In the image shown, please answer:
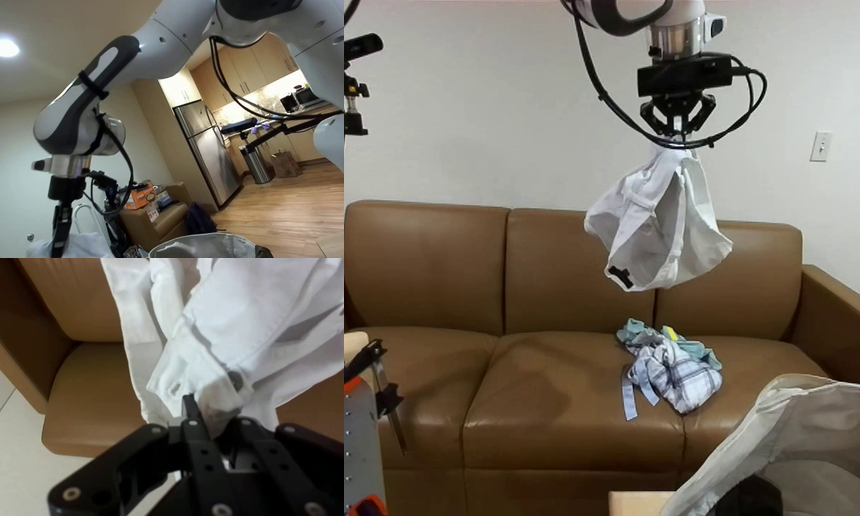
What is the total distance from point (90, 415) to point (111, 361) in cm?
23.4

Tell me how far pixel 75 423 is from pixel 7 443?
46.3cm

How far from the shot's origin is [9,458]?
111.6 centimetres

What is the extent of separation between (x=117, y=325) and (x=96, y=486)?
3.223 feet

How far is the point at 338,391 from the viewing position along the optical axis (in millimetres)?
839

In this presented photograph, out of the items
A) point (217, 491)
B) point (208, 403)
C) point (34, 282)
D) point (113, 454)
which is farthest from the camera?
point (34, 282)

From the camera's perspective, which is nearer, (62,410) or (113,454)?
(113,454)

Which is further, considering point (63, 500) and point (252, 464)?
point (252, 464)

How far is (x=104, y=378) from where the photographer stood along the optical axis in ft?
3.331

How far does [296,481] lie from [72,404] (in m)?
1.006

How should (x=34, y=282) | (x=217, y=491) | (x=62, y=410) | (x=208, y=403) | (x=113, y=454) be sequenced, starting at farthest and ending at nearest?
(x=62, y=410) → (x=34, y=282) → (x=208, y=403) → (x=113, y=454) → (x=217, y=491)

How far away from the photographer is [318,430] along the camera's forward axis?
0.789 metres

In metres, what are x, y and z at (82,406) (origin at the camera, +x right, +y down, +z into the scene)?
(-0.340, 0.072, 0.982)

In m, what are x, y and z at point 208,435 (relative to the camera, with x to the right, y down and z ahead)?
(0.016, 0.022, 0.119)

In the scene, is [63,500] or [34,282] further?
[34,282]

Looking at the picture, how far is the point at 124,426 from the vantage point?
932 mm

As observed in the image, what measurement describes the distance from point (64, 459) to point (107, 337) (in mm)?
536

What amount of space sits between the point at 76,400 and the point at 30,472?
0.376m

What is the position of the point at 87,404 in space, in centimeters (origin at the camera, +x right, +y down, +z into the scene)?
(-32.3, 6.9, 98.0)

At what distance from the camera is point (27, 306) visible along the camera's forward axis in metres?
0.925

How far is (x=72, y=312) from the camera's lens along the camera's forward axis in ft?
3.243

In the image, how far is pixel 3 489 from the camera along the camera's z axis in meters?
1.029

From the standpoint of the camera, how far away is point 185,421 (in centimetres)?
13.0
